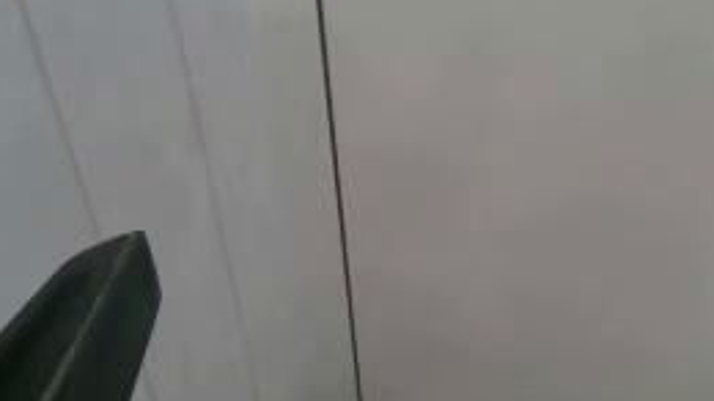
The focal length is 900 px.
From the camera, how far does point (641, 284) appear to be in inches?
21.41

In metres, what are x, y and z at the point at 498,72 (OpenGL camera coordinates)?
(0.074, 0.065, -0.465)

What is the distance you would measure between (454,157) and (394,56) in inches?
2.75

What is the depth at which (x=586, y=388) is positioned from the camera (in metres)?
0.616

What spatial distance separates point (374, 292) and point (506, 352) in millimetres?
103

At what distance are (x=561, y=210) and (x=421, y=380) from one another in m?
0.185

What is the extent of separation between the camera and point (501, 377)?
61.9 centimetres

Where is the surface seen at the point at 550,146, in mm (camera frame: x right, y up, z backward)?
(107, 29, -488)

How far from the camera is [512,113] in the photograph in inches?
18.89

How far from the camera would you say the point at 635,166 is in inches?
19.19

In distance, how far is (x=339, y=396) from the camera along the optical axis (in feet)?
2.138

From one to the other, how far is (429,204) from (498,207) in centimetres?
4.0

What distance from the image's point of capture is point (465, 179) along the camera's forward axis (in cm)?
51.3

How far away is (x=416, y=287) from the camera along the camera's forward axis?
0.573 metres

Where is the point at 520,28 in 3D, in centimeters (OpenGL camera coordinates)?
(8.2, 8.4, -44.8)

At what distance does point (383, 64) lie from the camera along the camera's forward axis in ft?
1.553
